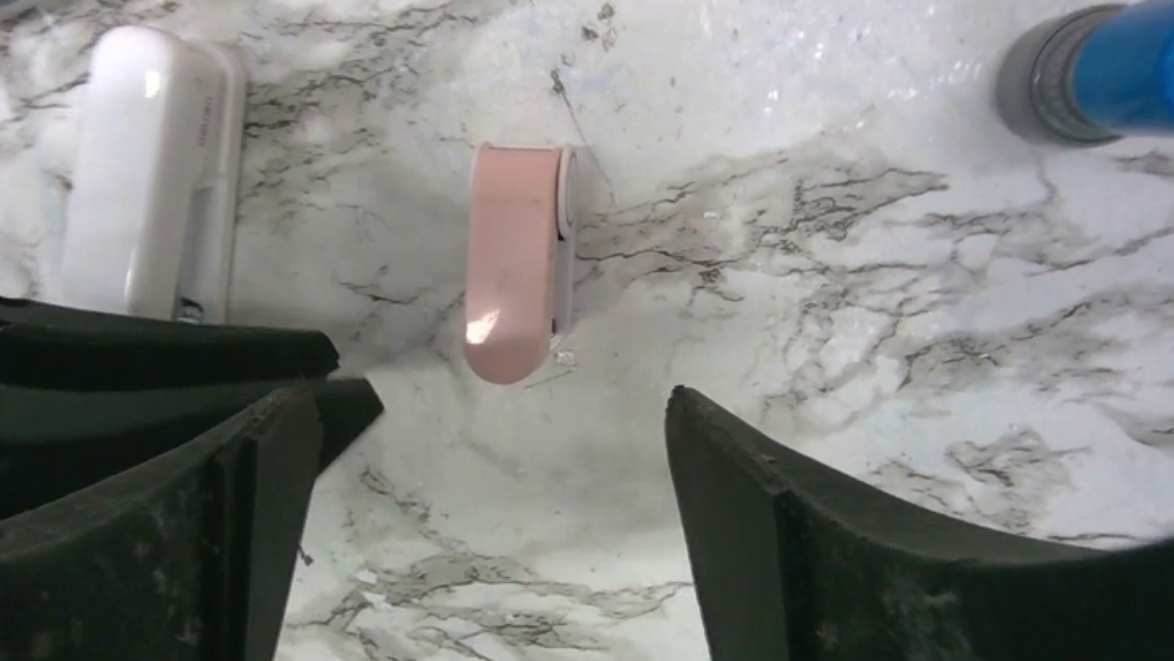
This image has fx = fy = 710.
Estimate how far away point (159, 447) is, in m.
0.143
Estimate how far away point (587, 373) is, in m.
0.226
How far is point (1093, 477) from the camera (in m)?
0.201
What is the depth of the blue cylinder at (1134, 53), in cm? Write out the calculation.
Physical span ≈ 2.5 cm
Endpoints: (1134, 5), (1134, 133)
Span in pixels = 133 - 5 = 128 px
Depth = focal length · physical span / span in pixels = 710 · 2.5 / 128 = 13.9 cm
